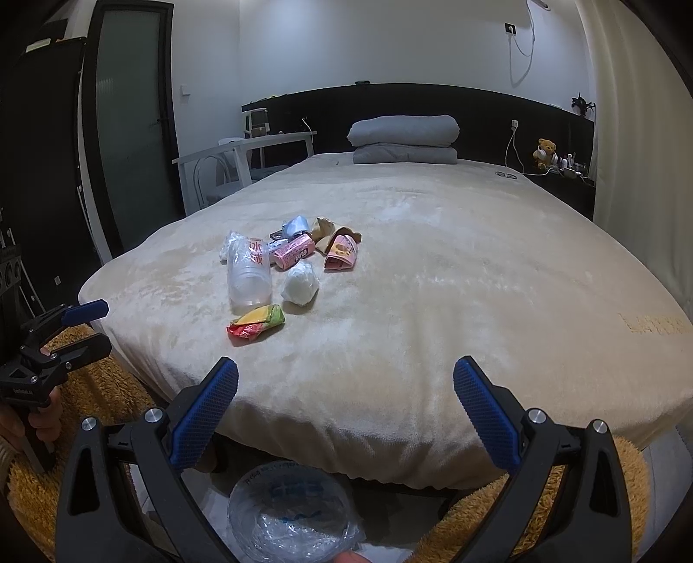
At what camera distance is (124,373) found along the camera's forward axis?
330mm

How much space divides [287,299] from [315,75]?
2.188 meters

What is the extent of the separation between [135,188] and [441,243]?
1671 millimetres

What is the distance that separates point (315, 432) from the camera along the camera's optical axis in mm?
235

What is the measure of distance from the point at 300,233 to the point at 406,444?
341 mm

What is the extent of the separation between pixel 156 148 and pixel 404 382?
6.134ft

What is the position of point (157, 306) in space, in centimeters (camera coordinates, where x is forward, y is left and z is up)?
(36.3, 30.6, -3.2)

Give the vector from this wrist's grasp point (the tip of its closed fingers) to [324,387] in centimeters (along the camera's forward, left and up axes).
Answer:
(11.7, 1.9, -6.1)

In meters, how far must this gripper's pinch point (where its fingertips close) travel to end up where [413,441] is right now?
0.146

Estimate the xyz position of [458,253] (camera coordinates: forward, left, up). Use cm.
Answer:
(42.9, -19.9, 6.0)

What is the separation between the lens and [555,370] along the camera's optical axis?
0.212m

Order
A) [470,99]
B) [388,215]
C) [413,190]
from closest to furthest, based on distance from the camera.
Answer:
1. [388,215]
2. [413,190]
3. [470,99]

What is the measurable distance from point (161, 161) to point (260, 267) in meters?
1.641

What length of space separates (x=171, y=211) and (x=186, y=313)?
1.550 metres

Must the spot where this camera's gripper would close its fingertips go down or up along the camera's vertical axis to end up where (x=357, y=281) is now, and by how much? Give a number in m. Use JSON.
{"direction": "up", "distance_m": 0.045}

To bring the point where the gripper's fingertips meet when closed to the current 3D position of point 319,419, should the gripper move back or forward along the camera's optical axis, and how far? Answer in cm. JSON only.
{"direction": "forward", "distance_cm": 10.3}

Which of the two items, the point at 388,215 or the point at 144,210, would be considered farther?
the point at 144,210

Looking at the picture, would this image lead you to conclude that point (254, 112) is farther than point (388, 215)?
Yes

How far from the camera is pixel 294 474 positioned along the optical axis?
47.2 centimetres

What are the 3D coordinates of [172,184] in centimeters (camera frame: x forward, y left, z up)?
(143.0, 115.0, 69.8)

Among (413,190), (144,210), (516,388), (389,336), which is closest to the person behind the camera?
(516,388)

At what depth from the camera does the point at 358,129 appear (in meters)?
1.429

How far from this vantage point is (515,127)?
4.541ft

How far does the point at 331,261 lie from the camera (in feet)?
1.222

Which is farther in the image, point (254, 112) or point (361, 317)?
point (254, 112)

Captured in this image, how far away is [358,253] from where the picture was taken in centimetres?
40.5

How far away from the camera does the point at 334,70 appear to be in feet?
5.229
